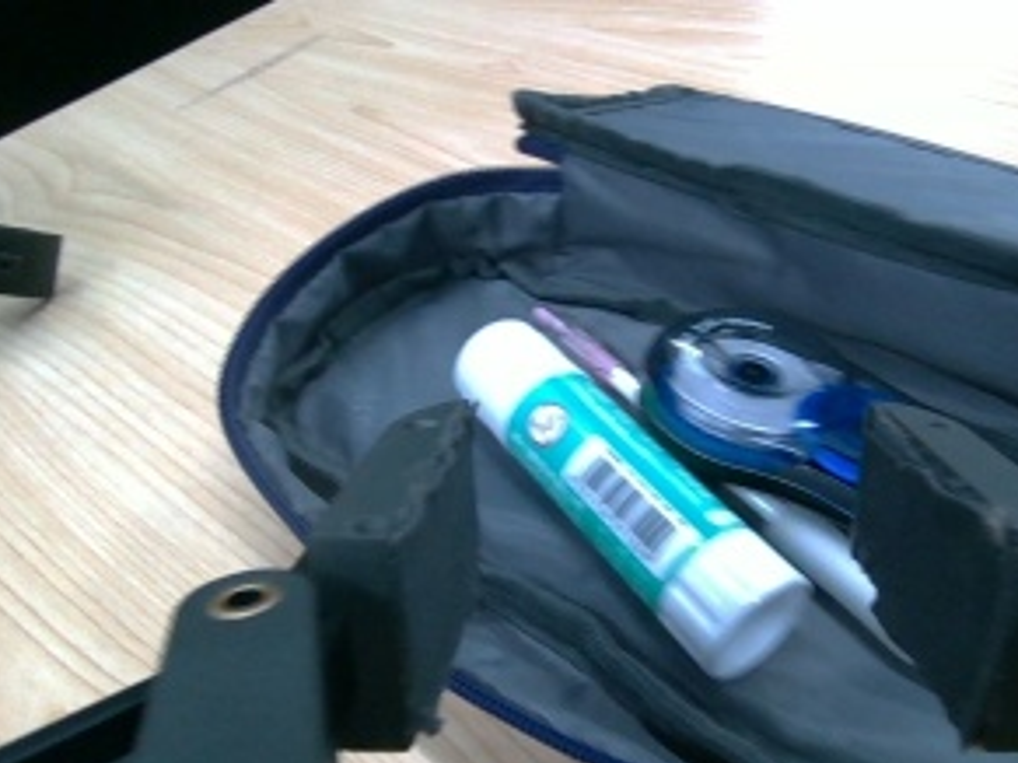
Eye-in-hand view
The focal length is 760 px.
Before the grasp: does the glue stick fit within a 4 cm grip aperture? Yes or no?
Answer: Yes
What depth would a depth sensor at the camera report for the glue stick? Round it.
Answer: Approximately 13 cm
